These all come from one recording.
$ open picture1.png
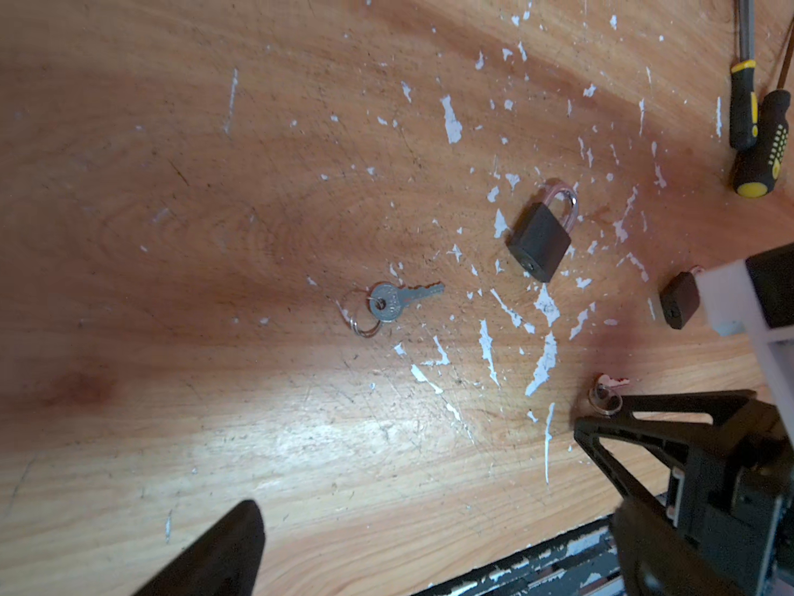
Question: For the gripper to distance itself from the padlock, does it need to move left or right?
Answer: Left.

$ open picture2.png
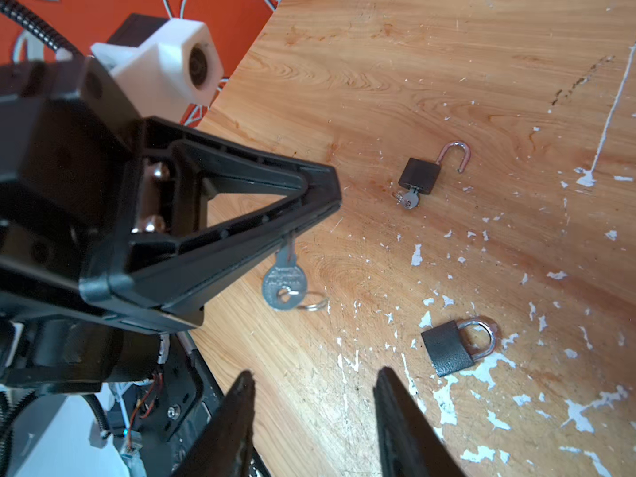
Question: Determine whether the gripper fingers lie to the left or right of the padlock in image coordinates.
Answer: Left.

